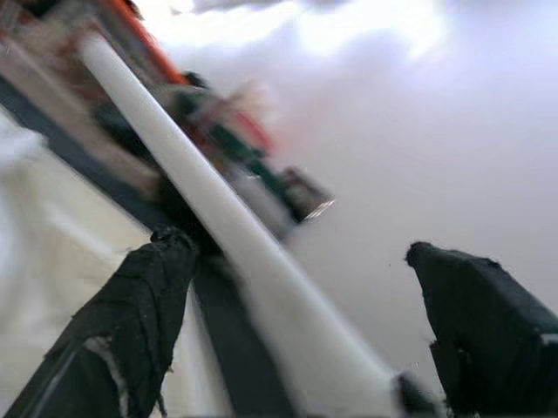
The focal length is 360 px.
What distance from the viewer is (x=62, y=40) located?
908 millimetres

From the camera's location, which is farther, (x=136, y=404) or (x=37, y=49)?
(x=37, y=49)

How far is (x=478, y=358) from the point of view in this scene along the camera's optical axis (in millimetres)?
73

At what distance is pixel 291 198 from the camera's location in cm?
104.3

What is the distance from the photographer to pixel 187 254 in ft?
0.311

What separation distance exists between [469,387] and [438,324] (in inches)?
0.62

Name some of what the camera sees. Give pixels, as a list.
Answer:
- slanted leg (219,209)

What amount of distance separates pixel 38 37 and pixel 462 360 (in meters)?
1.142

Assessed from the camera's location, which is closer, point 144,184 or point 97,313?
point 97,313

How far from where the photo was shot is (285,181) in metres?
1.130

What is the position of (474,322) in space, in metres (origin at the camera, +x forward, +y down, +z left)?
(0.074, 0.023, -0.040)

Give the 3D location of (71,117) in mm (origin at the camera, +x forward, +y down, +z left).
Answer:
(949, -248, 567)

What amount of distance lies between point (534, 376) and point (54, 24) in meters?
1.149

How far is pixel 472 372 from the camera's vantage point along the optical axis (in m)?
0.074

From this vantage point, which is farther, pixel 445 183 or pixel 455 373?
pixel 445 183

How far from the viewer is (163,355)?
76mm

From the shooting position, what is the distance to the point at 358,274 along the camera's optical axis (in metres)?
0.816

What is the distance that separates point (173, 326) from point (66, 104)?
1.059m
